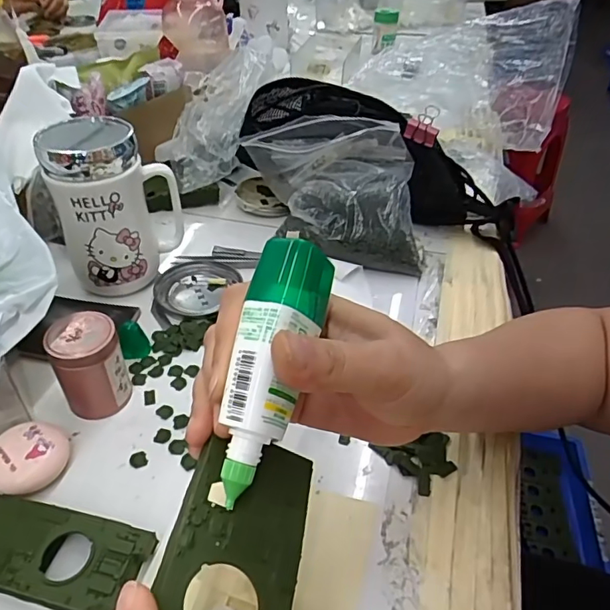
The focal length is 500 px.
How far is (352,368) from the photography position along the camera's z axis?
0.189 meters

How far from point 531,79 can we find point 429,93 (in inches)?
4.93

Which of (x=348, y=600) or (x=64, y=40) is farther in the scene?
(x=64, y=40)

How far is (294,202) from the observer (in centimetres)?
50.6

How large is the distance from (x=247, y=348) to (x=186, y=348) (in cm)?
23.6

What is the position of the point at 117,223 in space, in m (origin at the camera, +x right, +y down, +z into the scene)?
(-0.153, -0.067, 0.409)

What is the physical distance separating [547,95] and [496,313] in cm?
36.7

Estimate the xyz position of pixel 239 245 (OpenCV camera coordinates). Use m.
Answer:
(-0.068, -0.062, 0.521)

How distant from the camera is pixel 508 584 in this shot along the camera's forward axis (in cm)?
28.1

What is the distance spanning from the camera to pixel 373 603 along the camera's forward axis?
271 mm

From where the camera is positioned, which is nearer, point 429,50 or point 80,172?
point 80,172

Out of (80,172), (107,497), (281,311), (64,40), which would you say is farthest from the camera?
(64,40)

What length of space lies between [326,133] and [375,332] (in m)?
0.342

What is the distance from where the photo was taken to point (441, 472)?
0.328 meters

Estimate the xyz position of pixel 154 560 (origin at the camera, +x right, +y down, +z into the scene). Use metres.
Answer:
(-0.085, 0.144, 0.278)

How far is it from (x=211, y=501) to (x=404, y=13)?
133.0cm

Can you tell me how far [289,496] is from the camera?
197mm

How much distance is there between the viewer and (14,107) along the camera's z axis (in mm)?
497

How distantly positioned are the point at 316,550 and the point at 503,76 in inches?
24.27

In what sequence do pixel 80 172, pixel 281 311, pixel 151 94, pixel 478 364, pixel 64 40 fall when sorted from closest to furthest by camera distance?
pixel 281 311 < pixel 478 364 < pixel 80 172 < pixel 151 94 < pixel 64 40

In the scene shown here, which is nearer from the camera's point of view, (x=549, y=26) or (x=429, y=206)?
(x=429, y=206)

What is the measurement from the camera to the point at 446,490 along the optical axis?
1.047ft

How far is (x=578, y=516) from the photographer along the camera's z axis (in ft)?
3.390
